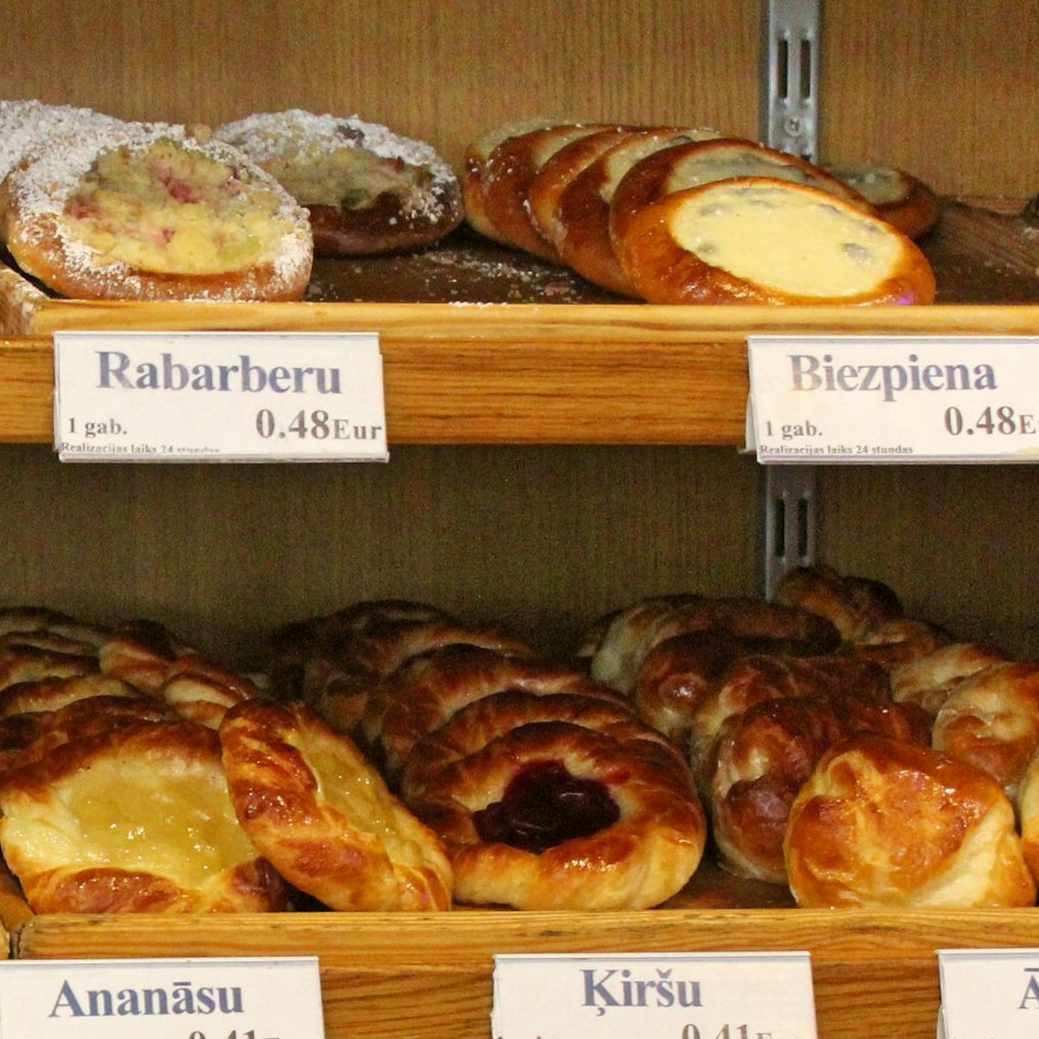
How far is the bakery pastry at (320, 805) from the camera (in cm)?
188.9
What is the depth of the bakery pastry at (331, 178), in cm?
204.2
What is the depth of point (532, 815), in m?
1.930
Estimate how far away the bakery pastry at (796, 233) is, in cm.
191.6
